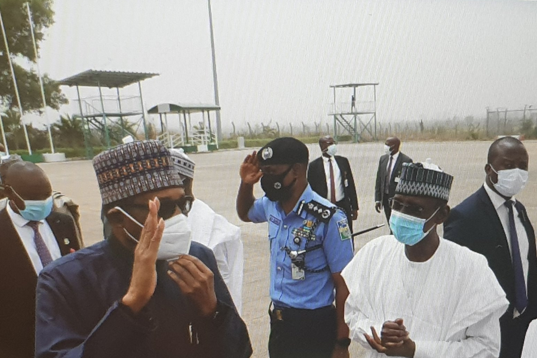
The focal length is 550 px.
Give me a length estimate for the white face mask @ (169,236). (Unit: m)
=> I'd guess 0.21 m.
